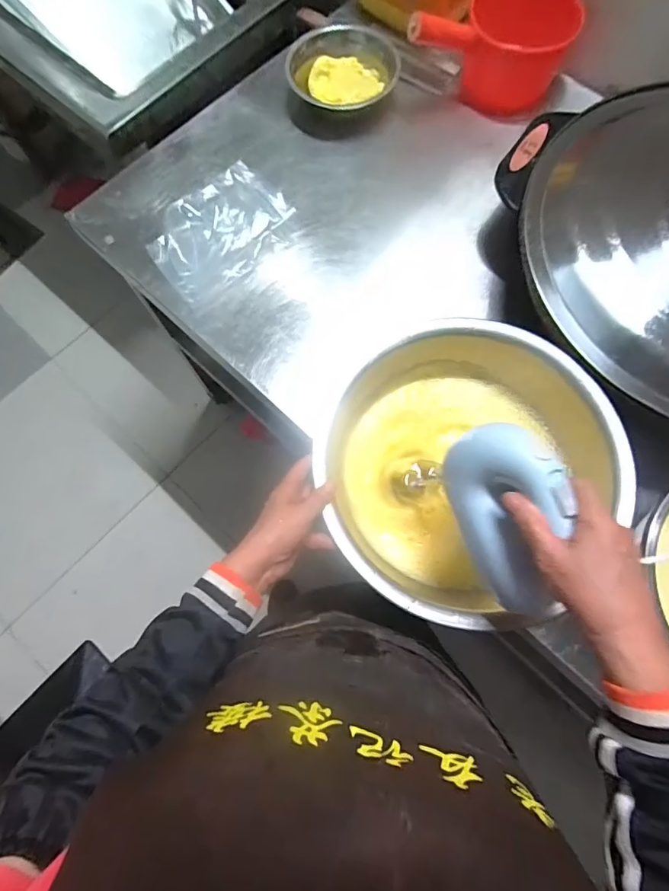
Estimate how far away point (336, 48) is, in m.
0.709
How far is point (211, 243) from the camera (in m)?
0.658
